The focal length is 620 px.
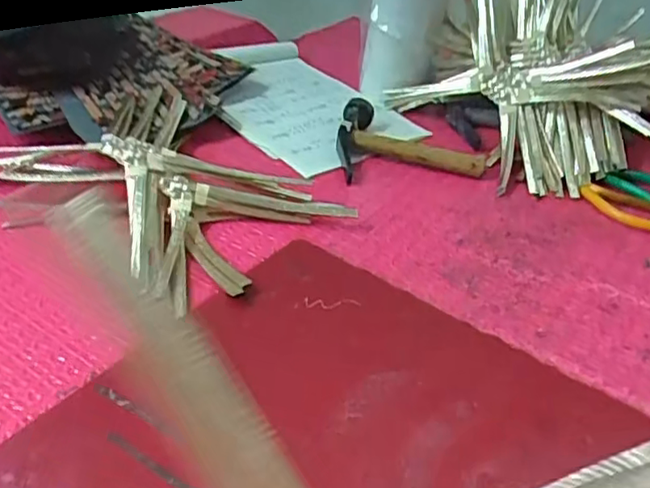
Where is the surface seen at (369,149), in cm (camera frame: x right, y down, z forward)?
(4.6, -9.8, 65.1)

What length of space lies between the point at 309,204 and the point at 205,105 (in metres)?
0.189

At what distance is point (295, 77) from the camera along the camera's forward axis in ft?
2.648

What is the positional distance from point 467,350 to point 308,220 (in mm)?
192

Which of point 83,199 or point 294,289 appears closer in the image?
point 294,289

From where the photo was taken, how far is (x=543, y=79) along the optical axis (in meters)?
0.648

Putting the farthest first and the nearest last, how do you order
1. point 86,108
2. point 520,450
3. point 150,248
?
point 86,108 → point 150,248 → point 520,450

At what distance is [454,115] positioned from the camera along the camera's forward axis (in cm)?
71.0

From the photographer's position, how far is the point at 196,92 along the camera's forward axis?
2.214ft

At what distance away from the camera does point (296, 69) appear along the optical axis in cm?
83.3

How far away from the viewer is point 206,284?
0.471m

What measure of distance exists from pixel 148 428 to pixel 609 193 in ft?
1.654

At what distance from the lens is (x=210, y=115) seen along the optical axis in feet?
2.163

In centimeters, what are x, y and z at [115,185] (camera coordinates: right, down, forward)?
(-17.7, -4.9, 52.3)

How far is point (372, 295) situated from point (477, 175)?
0.247m

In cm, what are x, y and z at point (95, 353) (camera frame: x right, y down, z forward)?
(-15.0, 7.1, 40.3)

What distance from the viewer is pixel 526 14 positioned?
656 millimetres

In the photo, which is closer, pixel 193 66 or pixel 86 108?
pixel 86 108

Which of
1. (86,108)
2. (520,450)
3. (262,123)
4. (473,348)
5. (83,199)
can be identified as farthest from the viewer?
(262,123)

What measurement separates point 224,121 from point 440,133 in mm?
242

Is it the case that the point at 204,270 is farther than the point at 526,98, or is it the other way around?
the point at 526,98

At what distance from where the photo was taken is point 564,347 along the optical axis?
0.452m

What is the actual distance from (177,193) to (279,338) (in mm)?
184
